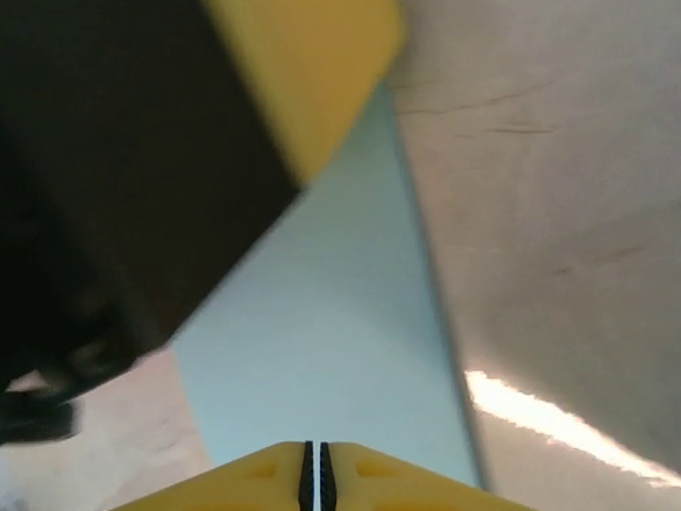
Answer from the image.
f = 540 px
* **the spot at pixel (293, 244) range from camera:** 5.2in
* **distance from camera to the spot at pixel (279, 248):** 5.3in
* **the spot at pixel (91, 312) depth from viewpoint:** 3.1in
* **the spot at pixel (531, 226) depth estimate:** 3.7in
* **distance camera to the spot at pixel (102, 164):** 2.6in
